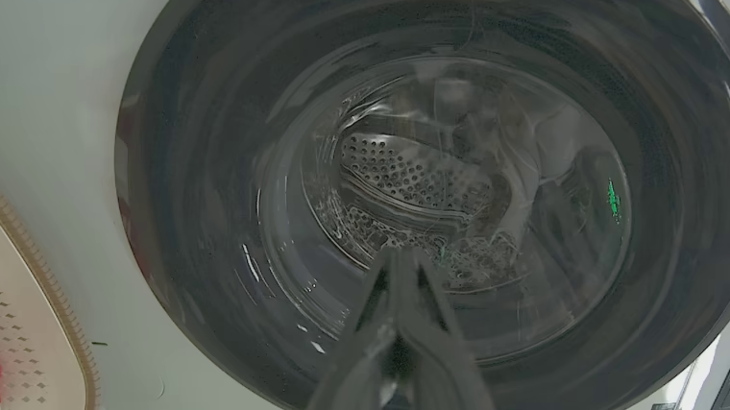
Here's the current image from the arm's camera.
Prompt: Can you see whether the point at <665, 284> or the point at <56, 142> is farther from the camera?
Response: the point at <56, 142>

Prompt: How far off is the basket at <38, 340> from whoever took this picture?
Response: 41.3 cm

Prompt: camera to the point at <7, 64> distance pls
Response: 36.1 cm

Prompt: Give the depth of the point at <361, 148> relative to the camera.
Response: 39.1 cm

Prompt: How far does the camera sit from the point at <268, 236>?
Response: 40.6 cm

